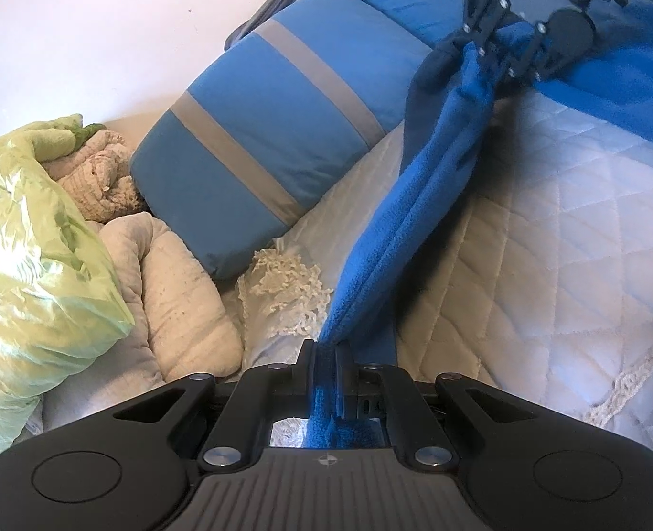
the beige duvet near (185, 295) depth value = 19.2 inches
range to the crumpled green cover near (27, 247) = 10.3 inches
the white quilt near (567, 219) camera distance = 7.8 inches
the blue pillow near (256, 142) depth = 20.8 inches
